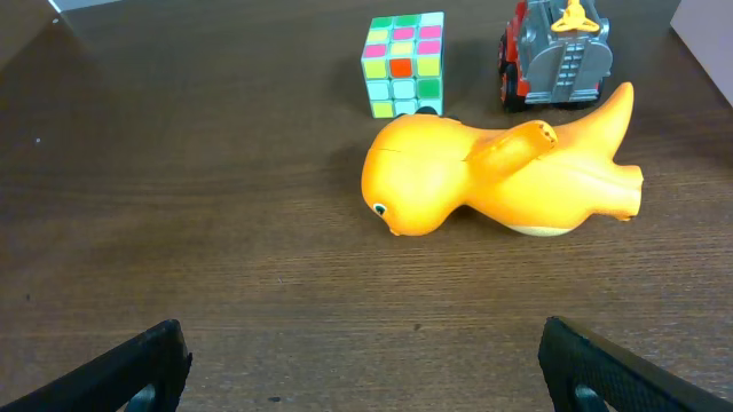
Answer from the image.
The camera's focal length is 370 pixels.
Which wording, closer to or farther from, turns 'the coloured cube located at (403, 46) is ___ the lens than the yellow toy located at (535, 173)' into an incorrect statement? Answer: closer to
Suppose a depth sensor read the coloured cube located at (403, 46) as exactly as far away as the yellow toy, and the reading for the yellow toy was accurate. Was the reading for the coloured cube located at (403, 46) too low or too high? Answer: too low
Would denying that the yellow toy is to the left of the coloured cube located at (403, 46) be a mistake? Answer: no
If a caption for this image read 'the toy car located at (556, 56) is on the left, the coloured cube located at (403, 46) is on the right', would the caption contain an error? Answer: yes
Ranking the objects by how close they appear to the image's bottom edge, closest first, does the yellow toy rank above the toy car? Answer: yes
